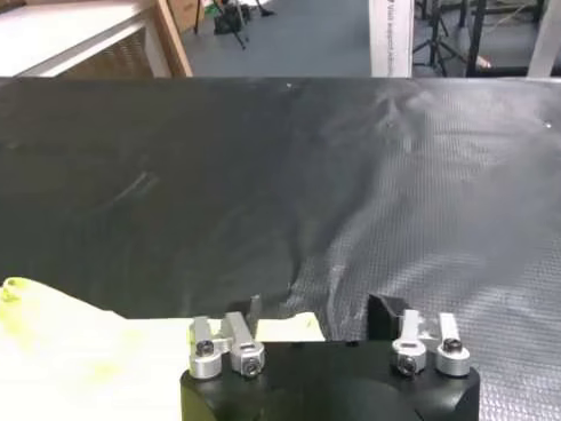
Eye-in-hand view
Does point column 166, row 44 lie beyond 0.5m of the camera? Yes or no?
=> Yes.
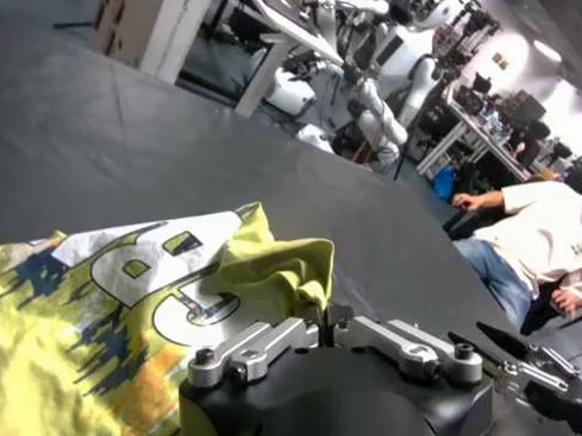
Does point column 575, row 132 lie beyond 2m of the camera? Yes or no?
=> Yes.
